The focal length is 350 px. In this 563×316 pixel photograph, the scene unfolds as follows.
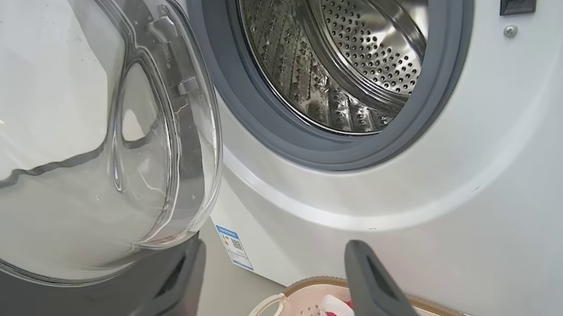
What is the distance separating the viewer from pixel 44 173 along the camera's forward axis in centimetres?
22.4

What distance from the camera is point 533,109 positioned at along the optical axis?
0.268m

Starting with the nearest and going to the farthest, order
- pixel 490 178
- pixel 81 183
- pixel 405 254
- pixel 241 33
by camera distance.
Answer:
pixel 81 183, pixel 490 178, pixel 405 254, pixel 241 33

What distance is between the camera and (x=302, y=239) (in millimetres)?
558

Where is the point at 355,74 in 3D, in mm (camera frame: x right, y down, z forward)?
(125, -142, 623)

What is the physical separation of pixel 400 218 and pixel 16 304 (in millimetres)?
375

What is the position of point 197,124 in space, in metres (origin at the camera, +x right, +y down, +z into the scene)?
(-0.086, -0.034, 0.360)

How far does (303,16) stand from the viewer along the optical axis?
0.629m

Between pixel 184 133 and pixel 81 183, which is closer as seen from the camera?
pixel 81 183

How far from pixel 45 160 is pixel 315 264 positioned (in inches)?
17.53

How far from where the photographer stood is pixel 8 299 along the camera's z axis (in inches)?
8.38

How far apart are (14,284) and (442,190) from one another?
375 mm

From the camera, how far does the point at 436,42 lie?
0.299 meters

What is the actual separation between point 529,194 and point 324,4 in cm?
45.8

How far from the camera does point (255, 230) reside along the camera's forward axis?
63.4 centimetres

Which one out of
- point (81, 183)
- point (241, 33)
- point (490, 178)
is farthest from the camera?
point (241, 33)

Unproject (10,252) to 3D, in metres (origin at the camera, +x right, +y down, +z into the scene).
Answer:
(-0.173, 0.060, 0.208)

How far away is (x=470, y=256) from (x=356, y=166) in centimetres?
15.4

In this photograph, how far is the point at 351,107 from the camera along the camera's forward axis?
600mm

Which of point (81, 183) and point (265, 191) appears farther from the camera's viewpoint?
point (265, 191)

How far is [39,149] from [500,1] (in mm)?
330

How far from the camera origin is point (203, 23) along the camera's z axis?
480 millimetres

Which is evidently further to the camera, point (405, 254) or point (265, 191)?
point (265, 191)
